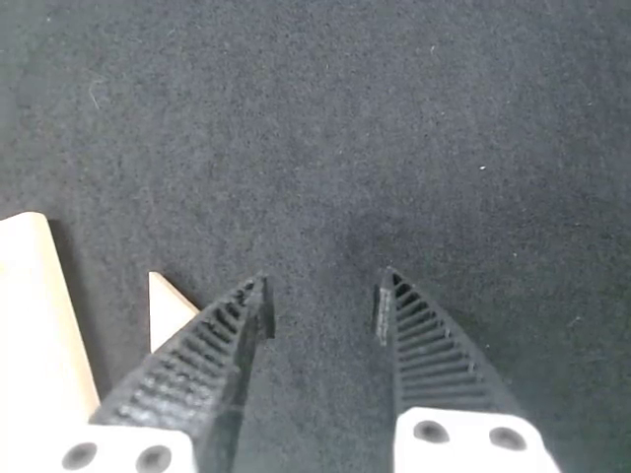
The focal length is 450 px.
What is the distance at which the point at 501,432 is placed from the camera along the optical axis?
0.08 meters

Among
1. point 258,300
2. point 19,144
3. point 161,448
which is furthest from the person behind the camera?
point 19,144

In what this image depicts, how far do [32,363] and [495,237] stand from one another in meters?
0.17

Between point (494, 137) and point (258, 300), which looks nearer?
point (258, 300)

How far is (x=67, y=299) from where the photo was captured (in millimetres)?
169

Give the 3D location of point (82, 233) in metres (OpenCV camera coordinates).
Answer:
(-0.087, 0.001, 0.173)

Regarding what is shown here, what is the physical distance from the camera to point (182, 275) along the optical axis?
0.549 feet

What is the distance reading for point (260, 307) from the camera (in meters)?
0.11

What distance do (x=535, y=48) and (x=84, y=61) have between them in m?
0.17

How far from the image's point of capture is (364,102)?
0.17 metres

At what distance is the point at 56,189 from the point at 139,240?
4.0 cm

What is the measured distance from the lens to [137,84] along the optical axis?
0.18 meters

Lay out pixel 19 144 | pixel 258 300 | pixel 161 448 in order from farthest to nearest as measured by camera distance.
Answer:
pixel 19 144, pixel 258 300, pixel 161 448

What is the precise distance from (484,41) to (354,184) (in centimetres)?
7.0

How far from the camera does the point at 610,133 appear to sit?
156 mm

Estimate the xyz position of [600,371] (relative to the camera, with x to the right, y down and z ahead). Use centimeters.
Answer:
(9.7, 4.7, 14.9)

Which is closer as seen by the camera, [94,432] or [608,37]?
[94,432]

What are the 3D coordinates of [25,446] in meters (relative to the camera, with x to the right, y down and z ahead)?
(-0.106, 0.081, 0.166)

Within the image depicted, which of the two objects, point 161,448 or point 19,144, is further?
point 19,144

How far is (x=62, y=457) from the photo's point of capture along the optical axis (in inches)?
2.85

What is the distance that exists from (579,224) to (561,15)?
0.249ft

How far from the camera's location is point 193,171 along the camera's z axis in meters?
0.17

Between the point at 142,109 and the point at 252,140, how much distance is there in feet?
0.15
